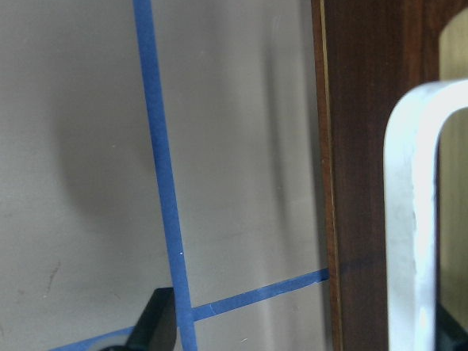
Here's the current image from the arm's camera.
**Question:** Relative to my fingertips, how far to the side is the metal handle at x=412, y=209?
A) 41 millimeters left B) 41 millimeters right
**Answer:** B) 41 millimeters right

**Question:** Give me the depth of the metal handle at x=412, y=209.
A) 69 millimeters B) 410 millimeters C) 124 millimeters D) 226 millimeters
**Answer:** C) 124 millimeters

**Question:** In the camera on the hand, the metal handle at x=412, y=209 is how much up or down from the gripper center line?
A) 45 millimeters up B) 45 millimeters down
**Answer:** A) 45 millimeters up

